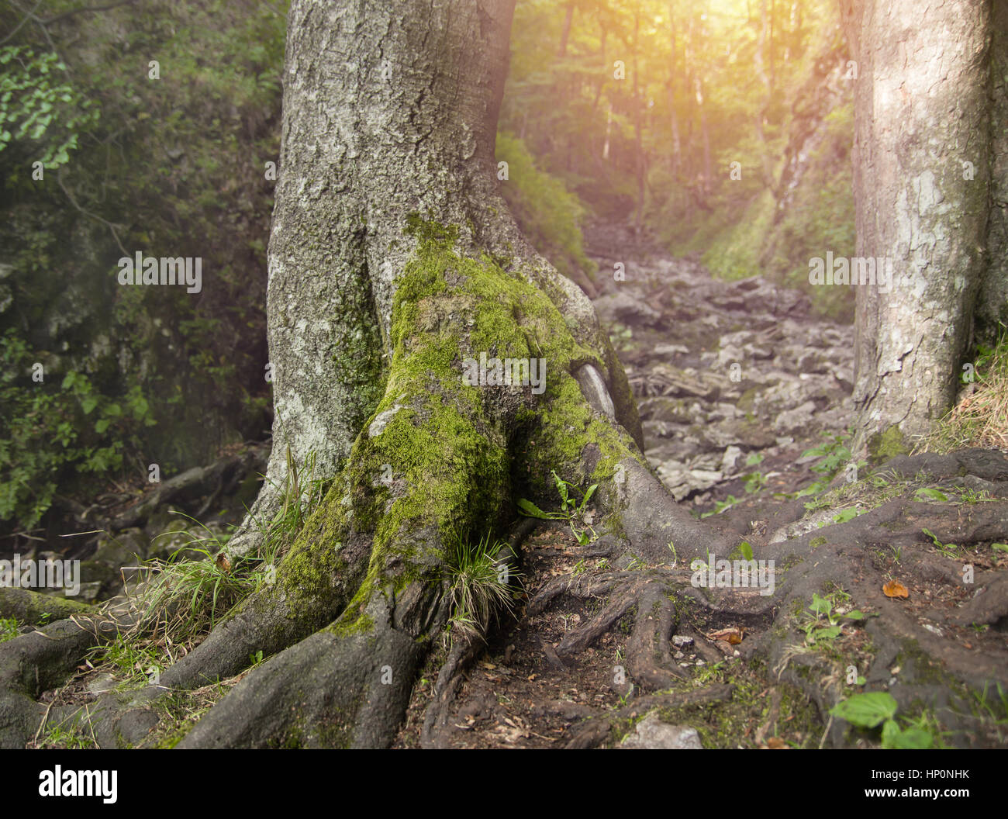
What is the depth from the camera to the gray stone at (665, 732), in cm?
230.7
